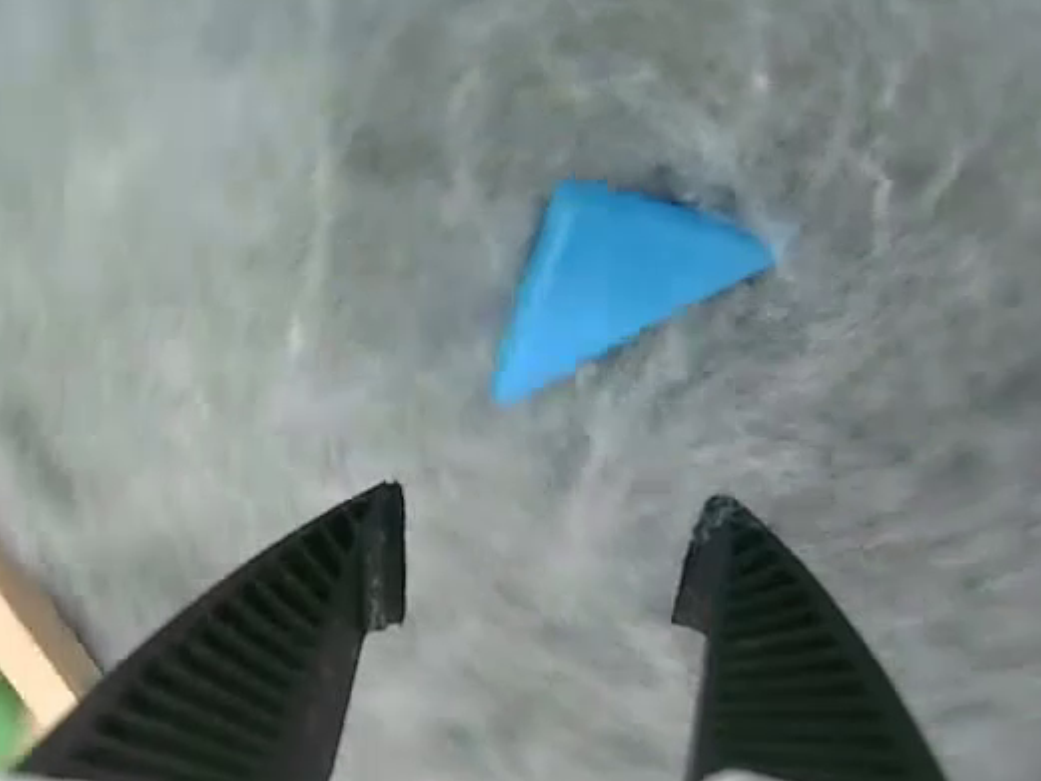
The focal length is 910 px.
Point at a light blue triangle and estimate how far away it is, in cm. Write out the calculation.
Pixel: (618, 282)
Edge pixels: (560, 182), (639, 330)
Span in pixels = sqrt((639 - 560)^2 + (330 - 182)^2) = 168 px
True span: about 2.4 cm
Distance from the camera = focal length * true span / span in pixels = 910 * 2.4 / 168 = 13.0 cm
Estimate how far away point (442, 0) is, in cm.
13.0
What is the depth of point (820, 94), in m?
0.13
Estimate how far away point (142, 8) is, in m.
0.14
